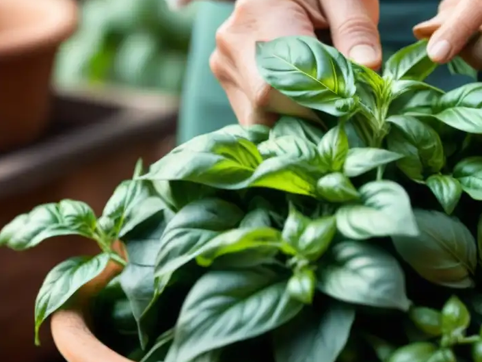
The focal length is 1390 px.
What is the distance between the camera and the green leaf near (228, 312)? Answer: approximately 71.2 cm
